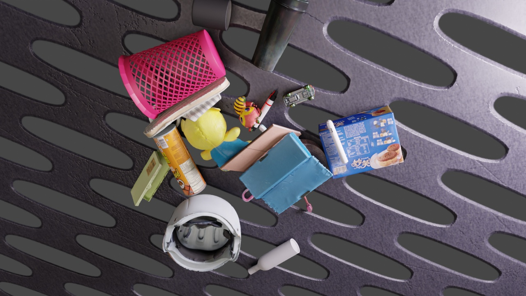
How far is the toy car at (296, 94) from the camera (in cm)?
105.0
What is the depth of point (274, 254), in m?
1.251
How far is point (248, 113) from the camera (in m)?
1.050
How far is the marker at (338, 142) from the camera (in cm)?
103.2
